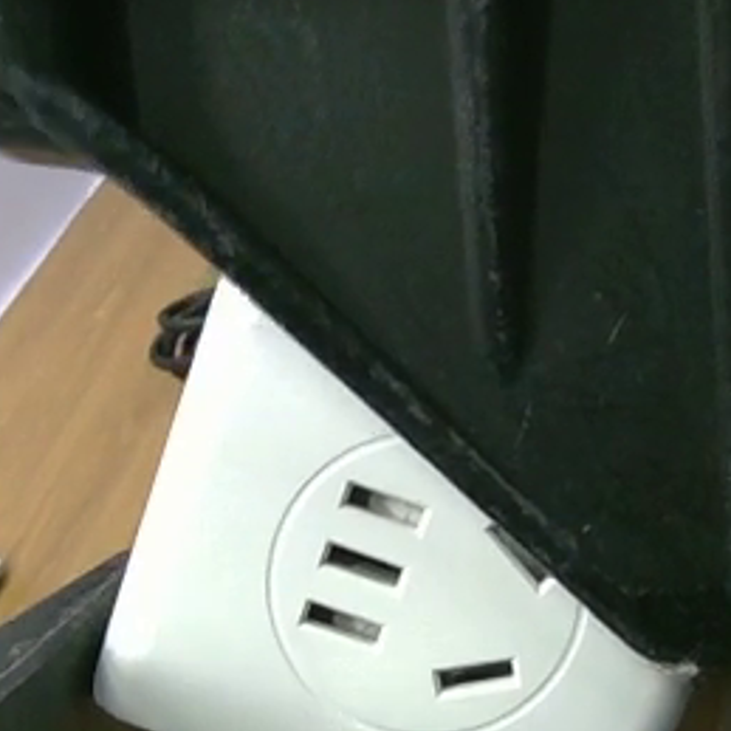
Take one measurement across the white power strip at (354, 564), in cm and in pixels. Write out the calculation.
Actual span ~ 5.8 cm
Edges: (153, 495), (689, 679)
Span in pixels = sqrt((689 - 153)**2 + (679 - 495)**2) = 567 px
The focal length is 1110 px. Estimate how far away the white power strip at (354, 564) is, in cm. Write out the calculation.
Distance = focal length * actual span / span in pixels = 1110 * 5.8 / 567 = 11.4 cm
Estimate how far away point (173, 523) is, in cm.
11.1
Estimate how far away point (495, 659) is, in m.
0.110
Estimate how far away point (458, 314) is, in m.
0.094
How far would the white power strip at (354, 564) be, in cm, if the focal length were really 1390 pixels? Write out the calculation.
Distance = focal length * actual span / span in pixels = 1390 * 5.8 / 567 = 14.2 cm
